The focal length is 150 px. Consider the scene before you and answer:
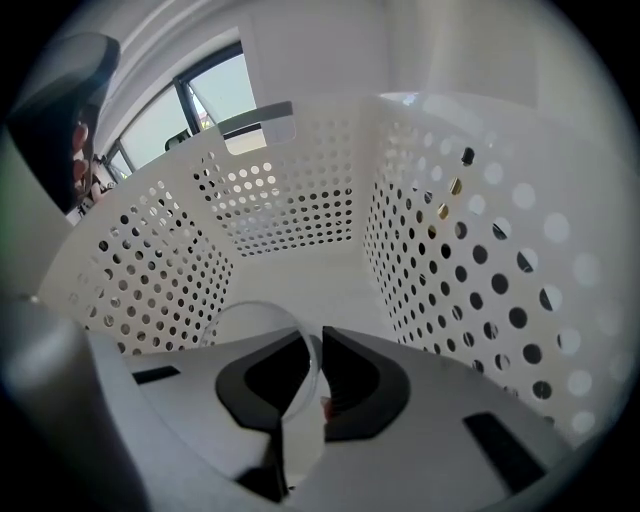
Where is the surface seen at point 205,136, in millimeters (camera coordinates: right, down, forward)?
(-127, -131, 119)

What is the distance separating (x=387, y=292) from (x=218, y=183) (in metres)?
0.256

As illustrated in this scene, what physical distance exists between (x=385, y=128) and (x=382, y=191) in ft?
0.218

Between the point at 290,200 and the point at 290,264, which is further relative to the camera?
the point at 290,264

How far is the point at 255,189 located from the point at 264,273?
136 mm

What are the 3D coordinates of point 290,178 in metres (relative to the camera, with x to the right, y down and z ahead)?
(-0.035, -0.092, 0.173)

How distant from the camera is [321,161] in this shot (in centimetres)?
16.2

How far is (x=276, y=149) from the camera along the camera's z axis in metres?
0.150

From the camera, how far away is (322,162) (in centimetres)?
16.3

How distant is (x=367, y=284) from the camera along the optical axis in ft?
0.724

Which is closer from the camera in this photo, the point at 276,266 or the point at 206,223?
the point at 206,223

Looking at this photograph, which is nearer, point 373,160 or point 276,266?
point 373,160

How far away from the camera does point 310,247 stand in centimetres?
25.6

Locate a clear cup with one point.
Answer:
(250, 324)

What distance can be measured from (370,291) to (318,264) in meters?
0.093

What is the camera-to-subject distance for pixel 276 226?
22.0 cm

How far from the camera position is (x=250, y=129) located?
1.214 meters

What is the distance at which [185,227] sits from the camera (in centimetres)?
15.3
